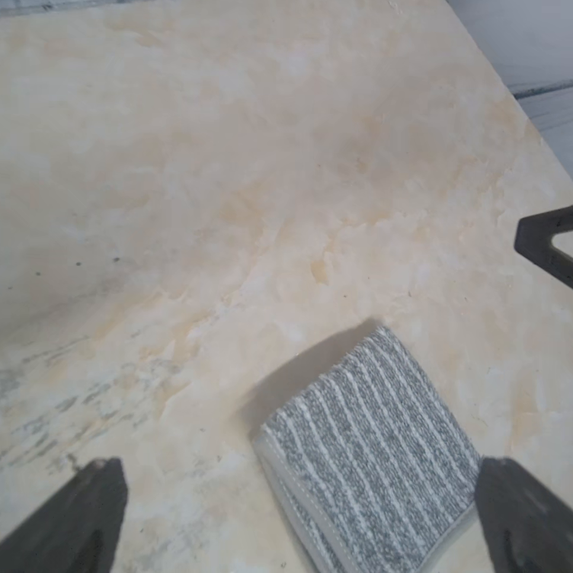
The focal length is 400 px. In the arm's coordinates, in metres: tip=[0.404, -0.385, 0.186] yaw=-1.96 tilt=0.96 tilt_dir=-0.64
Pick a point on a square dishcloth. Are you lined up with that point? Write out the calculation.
Square dishcloth: at (371, 457)
Going straight down, the gripper lands at: (189, 443)
Offset right in the image ≈ 0.120 m
Offset up in the image ≈ -0.009 m
Image right, in the arm's axes = (cos(yaw), sin(yaw)) = (cos(-1.96), sin(-1.96)) = (-0.379, -0.925)
Image up, in the arm's axes = (-sin(yaw), cos(yaw)) = (0.925, -0.379)
Move = offset right × image right + offset up × image up = 0.120 × (-0.379, -0.925) + (-0.009) × (0.925, -0.379) = (-0.054, -0.108) m
Target = tip + move = (0.404, -0.385) + (-0.054, -0.108) = (0.350, -0.493) m
Length of the move = √((-0.054)² + (-0.108)²) = 0.121 m
Lined up (within 0.02 m)? 0.121 ≥ 0.02, so no
